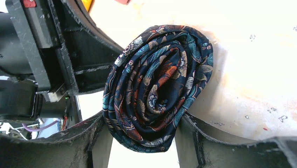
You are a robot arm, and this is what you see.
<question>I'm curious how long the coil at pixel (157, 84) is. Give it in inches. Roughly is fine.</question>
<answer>4</answer>
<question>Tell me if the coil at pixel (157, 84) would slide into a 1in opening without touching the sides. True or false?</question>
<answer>false</answer>
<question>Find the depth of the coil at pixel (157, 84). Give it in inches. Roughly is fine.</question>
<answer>4</answer>
